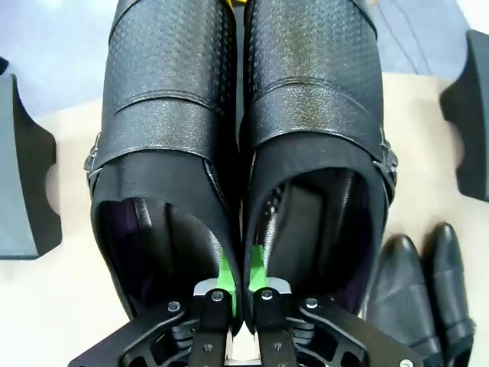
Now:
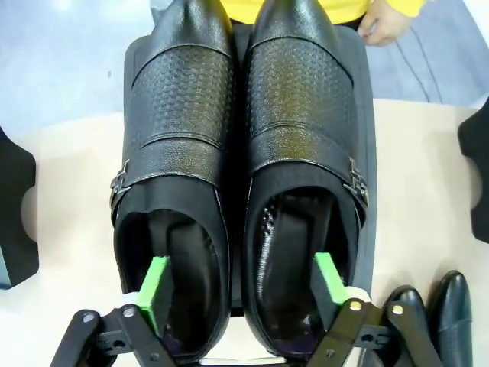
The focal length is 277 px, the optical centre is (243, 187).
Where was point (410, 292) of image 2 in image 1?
[404, 241]
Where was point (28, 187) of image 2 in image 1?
[50, 164]
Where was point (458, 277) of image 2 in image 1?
[447, 227]
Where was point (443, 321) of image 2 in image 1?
[437, 268]
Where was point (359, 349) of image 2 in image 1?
hidden
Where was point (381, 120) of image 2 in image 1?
hidden
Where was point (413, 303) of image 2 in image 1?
[408, 252]
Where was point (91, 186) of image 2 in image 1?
hidden
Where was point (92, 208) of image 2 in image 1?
hidden
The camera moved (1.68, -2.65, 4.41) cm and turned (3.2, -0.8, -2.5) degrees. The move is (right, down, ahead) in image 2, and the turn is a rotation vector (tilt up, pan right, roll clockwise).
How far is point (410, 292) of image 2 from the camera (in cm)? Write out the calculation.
In image 1: (404, 241)
Lens distortion: too large to triangulate
Estimated depth ≈ 25.5 cm
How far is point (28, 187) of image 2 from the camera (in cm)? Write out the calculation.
In image 1: (50, 164)
Lens distortion: too large to triangulate
Estimated depth ≈ 29.8 cm
